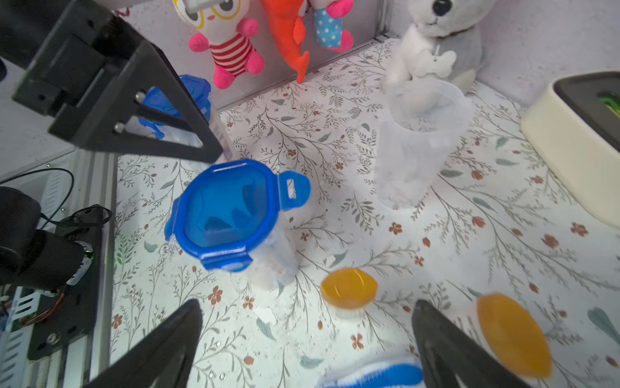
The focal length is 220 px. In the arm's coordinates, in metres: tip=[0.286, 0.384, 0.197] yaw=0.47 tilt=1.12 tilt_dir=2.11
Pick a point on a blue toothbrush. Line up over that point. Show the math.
Blue toothbrush: pixel (372, 375)
Spot straight below the gripper: (329, 345)
Offset right in the image ≈ 0.041 m
Offset up in the image ≈ -0.023 m
Image right, in the arm's axes = (cos(yaw), sin(yaw)) = (cos(0.47), sin(0.47)) = (0.892, 0.453)
Image up, in the arm's axes = (-sin(yaw), cos(yaw)) = (-0.453, 0.892)
Move = offset right × image right + offset up × image up = 0.041 × (0.892, 0.453) + (-0.023) × (-0.453, 0.892) = (0.047, -0.002) m
Target = tip + move = (0.286, 0.384) + (0.047, -0.002) = (0.333, 0.382) m
Length of the move = √(0.047² + (-0.002)²) = 0.047 m
Already lined up (within 0.02 m)? 0.047 ≥ 0.02, so no
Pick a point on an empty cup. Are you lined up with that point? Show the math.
Empty cup: pixel (416, 141)
Spot straight below the gripper: (329, 345)
Offset right in the image ≈ 0.093 m
Offset up in the image ≈ 0.138 m
Image right, in the arm's axes = (cos(yaw), sin(yaw)) = (cos(0.47), sin(0.47)) = (0.892, 0.453)
Image up, in the arm's axes = (-sin(yaw), cos(yaw)) = (-0.453, 0.892)
Move = offset right × image right + offset up × image up = 0.093 × (0.892, 0.453) + 0.138 × (-0.453, 0.892) = (0.020, 0.165) m
Target = tip + move = (0.286, 0.384) + (0.020, 0.165) = (0.306, 0.549) m
Length of the move = √(0.020² + 0.165²) = 0.166 m
Lined up (within 0.02 m)? 0.166 ≥ 0.02, so no
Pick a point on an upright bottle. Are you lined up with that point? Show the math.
Upright bottle: pixel (348, 292)
Spot straight below the gripper: (329, 345)
Offset right in the image ≈ 0.021 m
Offset up in the image ≈ 0.022 m
Image right, in the arm's axes = (cos(yaw), sin(yaw)) = (cos(0.47), sin(0.47)) = (0.892, 0.453)
Image up, in the arm's axes = (-sin(yaw), cos(yaw)) = (-0.453, 0.892)
Move = offset right × image right + offset up × image up = 0.021 × (0.892, 0.453) + 0.022 × (-0.453, 0.892) = (0.009, 0.029) m
Target = tip + move = (0.286, 0.384) + (0.009, 0.029) = (0.295, 0.413) m
Length of the move = √(0.009² + 0.029²) = 0.030 m
Lined up (within 0.02 m)? 0.030 ≥ 0.02, so no
